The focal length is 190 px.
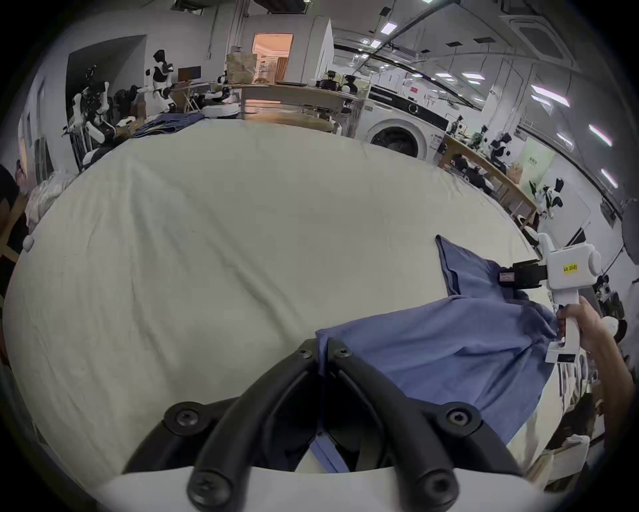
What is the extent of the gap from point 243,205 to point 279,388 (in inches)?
9.83

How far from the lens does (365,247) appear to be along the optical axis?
0.258 meters

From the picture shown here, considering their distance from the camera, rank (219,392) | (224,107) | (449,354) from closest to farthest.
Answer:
(219,392)
(449,354)
(224,107)

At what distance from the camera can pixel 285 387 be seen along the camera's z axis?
0.242 ft

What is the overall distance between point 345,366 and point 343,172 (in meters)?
0.413

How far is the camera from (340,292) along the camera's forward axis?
0.203 metres

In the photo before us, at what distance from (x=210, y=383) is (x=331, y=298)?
0.468ft

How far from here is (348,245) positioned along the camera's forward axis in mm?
253

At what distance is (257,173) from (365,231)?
229 millimetres

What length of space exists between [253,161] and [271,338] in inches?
14.11

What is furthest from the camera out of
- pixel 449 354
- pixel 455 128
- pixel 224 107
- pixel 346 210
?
pixel 455 128

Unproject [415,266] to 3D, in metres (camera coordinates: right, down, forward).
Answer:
(0.141, 0.015, 0.256)

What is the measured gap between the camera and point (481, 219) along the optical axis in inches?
18.53

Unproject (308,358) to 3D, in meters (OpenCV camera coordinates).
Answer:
(-0.006, 0.052, 0.089)

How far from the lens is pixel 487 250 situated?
35.6 cm

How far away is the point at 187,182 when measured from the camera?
27.4cm

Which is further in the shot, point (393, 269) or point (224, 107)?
point (224, 107)

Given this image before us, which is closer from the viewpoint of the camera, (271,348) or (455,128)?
(271,348)

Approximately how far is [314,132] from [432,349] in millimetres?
775

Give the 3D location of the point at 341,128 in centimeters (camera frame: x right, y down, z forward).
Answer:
(16.9, -100.0, 126.8)

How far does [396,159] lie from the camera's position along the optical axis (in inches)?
24.13

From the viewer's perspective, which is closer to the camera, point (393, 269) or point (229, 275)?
point (229, 275)

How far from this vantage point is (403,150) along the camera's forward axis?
1.099 meters
